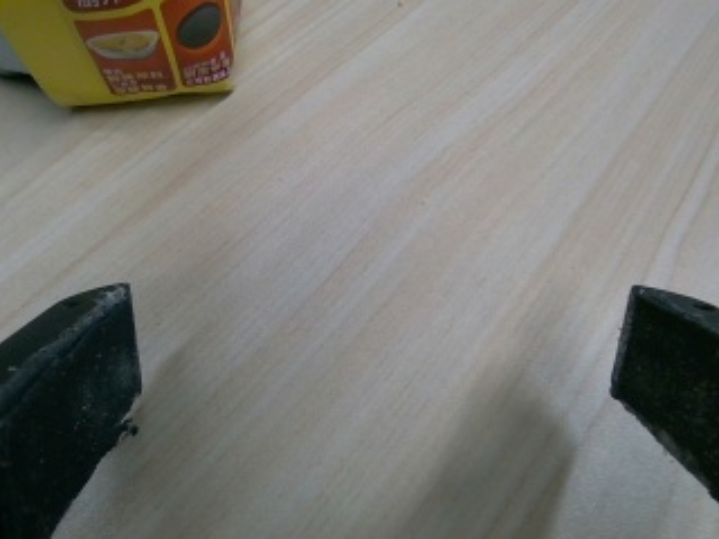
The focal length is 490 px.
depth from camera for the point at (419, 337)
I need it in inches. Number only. 4.5
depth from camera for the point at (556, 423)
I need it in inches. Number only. 4.3
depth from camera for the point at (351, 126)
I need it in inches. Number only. 5.6
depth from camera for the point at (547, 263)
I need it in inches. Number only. 5.0
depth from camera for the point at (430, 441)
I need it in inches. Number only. 4.1
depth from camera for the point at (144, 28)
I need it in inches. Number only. 4.1
